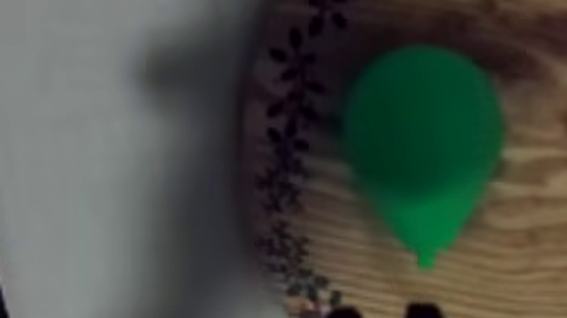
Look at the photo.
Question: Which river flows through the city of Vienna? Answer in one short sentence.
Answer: The Danube flows through Vienna.

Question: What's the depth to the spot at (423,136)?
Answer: The photo places the spot at (423,136) at a depth of 23.0 cm.

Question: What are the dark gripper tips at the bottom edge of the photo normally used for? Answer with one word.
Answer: Grasping

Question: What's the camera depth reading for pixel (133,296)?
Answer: Pixel (133,296) has a depth from the camera of 30.5 cm.

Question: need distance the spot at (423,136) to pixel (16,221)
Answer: The spot at (423,136) and pixel (16,221) are 19.7 cm apart.

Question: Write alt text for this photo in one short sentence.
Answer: A green teardrop-shaped object rests on a wood-grain surface with a dark leafy vine pattern along its curved edge.

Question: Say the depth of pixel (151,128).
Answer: The z-distance from the camera to pixel (151,128) is 28.6 cm.

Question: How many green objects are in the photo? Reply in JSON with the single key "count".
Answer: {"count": 1}

